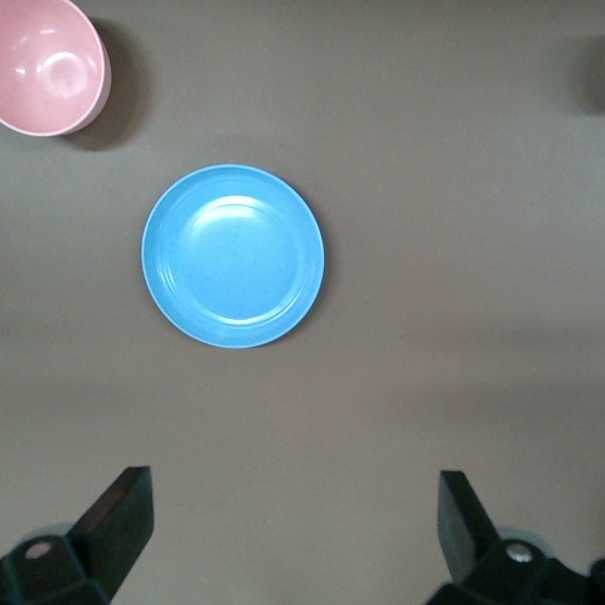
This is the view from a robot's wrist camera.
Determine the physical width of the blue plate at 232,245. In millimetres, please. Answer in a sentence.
The blue plate at 232,245 is approximately 198 mm in width.
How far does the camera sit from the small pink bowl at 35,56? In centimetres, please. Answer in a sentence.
The small pink bowl at 35,56 has a depth from the camera of 50.5 cm.
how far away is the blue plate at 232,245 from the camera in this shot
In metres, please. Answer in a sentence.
Relative to the camera, the blue plate at 232,245 sits at a depth of 0.545 m.
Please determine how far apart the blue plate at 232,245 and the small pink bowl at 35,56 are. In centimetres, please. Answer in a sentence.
As the crow flies, the blue plate at 232,245 to the small pink bowl at 35,56 is 28.0 cm.
